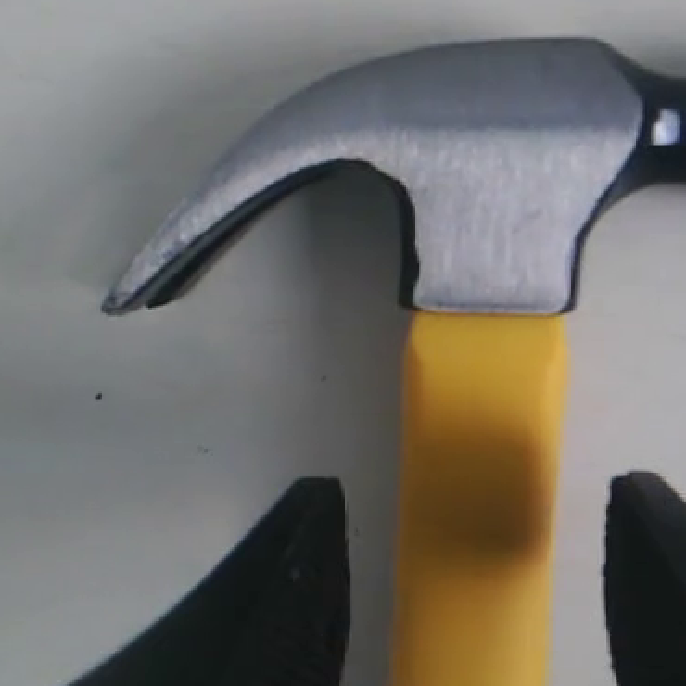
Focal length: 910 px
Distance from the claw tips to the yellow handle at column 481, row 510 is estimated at 0.7cm.
